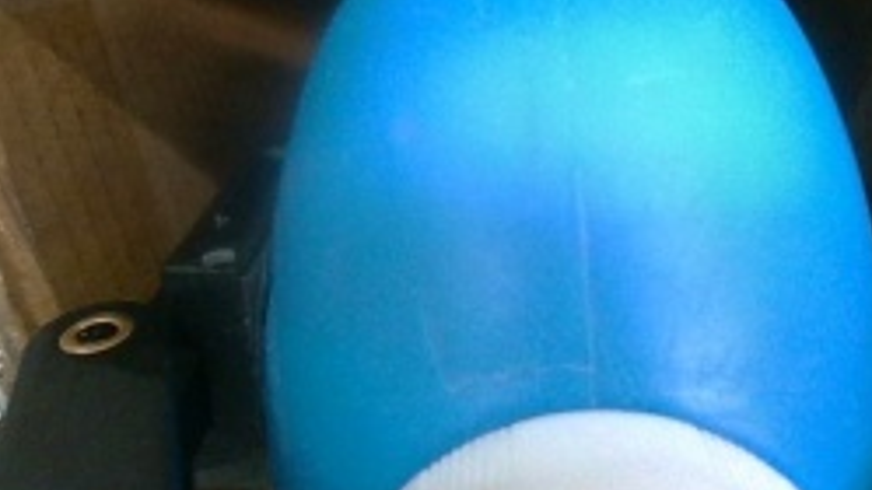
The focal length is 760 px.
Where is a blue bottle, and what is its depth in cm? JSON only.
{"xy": [576, 225], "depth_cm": 6.6}
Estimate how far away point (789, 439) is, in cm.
6.4
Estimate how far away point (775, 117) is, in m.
0.072
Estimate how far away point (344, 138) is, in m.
0.074
